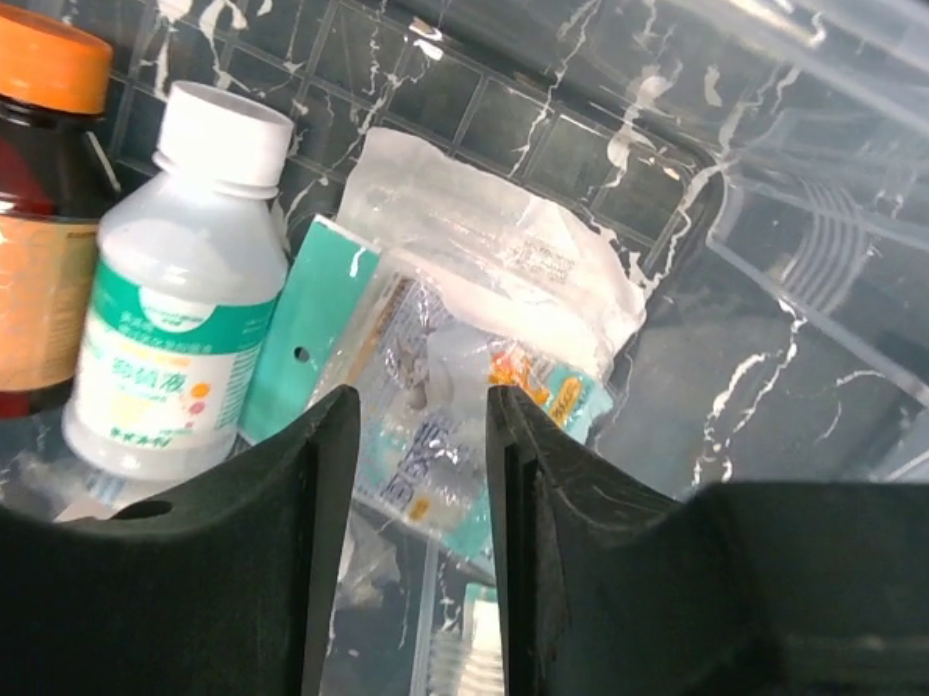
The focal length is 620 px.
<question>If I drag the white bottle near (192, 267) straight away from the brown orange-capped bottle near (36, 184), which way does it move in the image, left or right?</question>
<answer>right</answer>
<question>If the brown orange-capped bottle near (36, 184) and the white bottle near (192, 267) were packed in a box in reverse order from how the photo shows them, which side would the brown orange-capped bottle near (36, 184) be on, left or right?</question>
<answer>right</answer>
